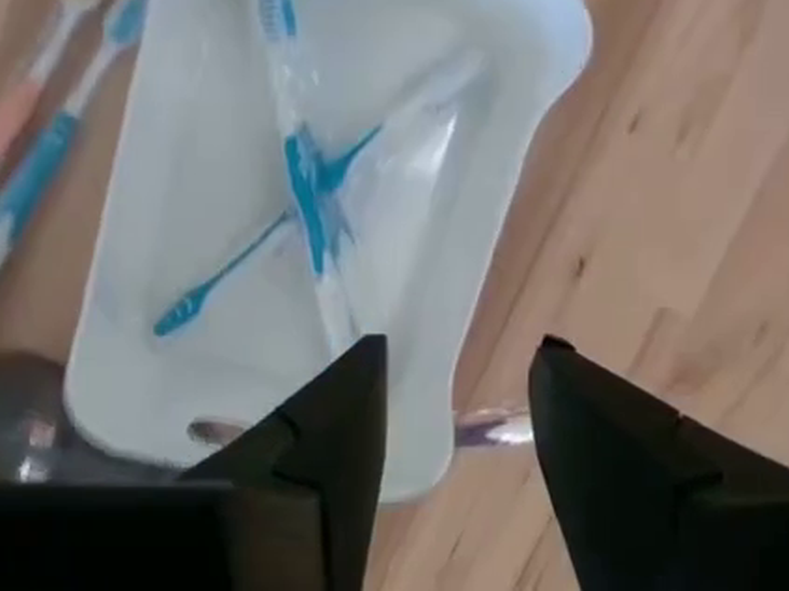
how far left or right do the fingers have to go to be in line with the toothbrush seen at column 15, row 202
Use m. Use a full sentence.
To be in line with the toothbrush seen at column 15, row 202, the fingertips should slide 0.175m left.
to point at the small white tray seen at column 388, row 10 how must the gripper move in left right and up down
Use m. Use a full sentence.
Depth aside, aligning with the small white tray needs a move of 0.017m left and 0.064m up.
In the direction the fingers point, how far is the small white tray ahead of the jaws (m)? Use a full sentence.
Along where the gripper points, the separation between its tips and the small white tray is 0.180m.
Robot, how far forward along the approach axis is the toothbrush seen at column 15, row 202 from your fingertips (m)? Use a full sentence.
In the gripper's forward direction, the gap from the tips to the toothbrush seen at column 15, row 202 measures 0.151m.
